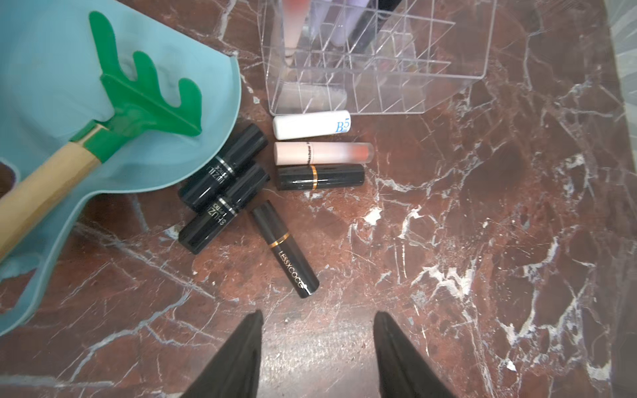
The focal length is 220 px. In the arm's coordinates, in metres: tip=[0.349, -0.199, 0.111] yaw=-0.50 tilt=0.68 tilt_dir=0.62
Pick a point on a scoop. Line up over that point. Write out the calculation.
Scoop: pixel (52, 103)
Going straight down, the gripper lands at: (278, 276)
Error right in the image ≈ -0.154 m
Error up in the image ≈ 0.117 m
Image right, in the arm's axes = (cos(yaw), sin(yaw)) = (cos(-0.50), sin(-0.50)) = (0.878, -0.479)
Image up, in the arm's axes = (-sin(yaw), cos(yaw)) = (0.479, 0.878)
Move = error right × image right + error up × image up = -0.154 × (0.878, -0.479) + 0.117 × (0.479, 0.878) = (-0.079, 0.176) m
Goal = tip + move = (0.349, -0.199) + (-0.079, 0.176) = (0.270, -0.023) m
Distance to move = √((-0.079)² + 0.176²) = 0.193 m
Already lined up (within 0.02 m)? 0.193 ≥ 0.02, so no
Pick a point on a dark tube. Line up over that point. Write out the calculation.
Dark tube: pixel (286, 249)
Going straight down, the gripper lands at: (278, 276)
Error right in the image ≈ 0.003 m
Error up in the image ≈ 0.023 m
Image right, in the arm's axes = (cos(yaw), sin(yaw)) = (cos(-0.50), sin(-0.50)) = (0.878, -0.479)
Image up, in the arm's axes = (-sin(yaw), cos(yaw)) = (0.479, 0.878)
Move = error right × image right + error up × image up = 0.003 × (0.878, -0.479) + 0.023 × (0.479, 0.878) = (0.014, 0.019) m
Goal = tip + move = (0.349, -0.199) + (0.014, 0.019) = (0.363, -0.180) m
Distance to move = √(0.014² + 0.019²) = 0.024 m
Already lined up (within 0.02 m)? 0.024 ≥ 0.02, so no
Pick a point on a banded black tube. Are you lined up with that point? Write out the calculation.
Banded black tube: pixel (320, 177)
Going straight down, the gripper lands at: (278, 276)
Error right in the image ≈ 0.031 m
Error up in the image ≈ 0.079 m
Image right, in the arm's axes = (cos(yaw), sin(yaw)) = (cos(-0.50), sin(-0.50)) = (0.878, -0.479)
Image up, in the arm's axes = (-sin(yaw), cos(yaw)) = (0.479, 0.878)
Move = error right × image right + error up × image up = 0.031 × (0.878, -0.479) + 0.079 × (0.479, 0.878) = (0.065, 0.055) m
Goal = tip + move = (0.349, -0.199) + (0.065, 0.055) = (0.414, -0.144) m
Distance to move = √(0.065² + 0.055²) = 0.085 m
Lined up (within 0.02 m)? 0.085 ≥ 0.02, so no
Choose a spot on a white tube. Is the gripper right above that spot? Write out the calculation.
White tube: pixel (311, 124)
Going straight down, the gripper lands at: (278, 276)
Error right in the image ≈ 0.024 m
Error up in the image ≈ 0.121 m
Image right, in the arm's axes = (cos(yaw), sin(yaw)) = (cos(-0.50), sin(-0.50)) = (0.878, -0.479)
Image up, in the arm's axes = (-sin(yaw), cos(yaw)) = (0.479, 0.878)
Move = error right × image right + error up × image up = 0.024 × (0.878, -0.479) + 0.121 × (0.479, 0.878) = (0.079, 0.095) m
Goal = tip + move = (0.349, -0.199) + (0.079, 0.095) = (0.428, -0.104) m
Distance to move = √(0.079² + 0.095²) = 0.124 m
Lined up (within 0.02 m)? 0.124 ≥ 0.02, so no
